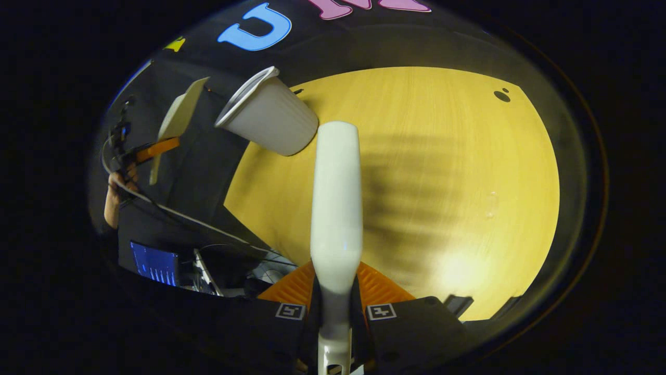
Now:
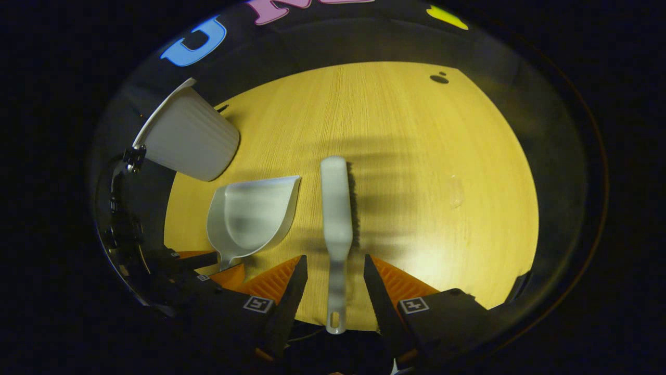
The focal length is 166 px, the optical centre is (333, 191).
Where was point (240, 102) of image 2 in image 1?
[316, 88]
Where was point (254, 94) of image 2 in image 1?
[329, 81]
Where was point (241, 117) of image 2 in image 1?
[318, 103]
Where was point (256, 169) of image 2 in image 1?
hidden
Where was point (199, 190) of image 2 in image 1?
[274, 163]
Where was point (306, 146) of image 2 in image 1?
[379, 141]
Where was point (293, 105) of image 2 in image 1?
[370, 101]
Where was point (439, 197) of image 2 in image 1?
[477, 207]
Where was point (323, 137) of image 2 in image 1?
[395, 135]
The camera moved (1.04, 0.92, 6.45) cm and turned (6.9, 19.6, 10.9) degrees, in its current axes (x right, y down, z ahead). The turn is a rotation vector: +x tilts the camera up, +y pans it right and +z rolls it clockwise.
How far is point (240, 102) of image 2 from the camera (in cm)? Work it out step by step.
In image 1: (316, 88)
Lens distortion: too large to triangulate
Depth by eye ≈ 48.1 cm
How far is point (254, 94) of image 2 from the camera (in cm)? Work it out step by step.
In image 1: (329, 81)
Lens distortion: too large to triangulate
Depth by eye ≈ 47.4 cm
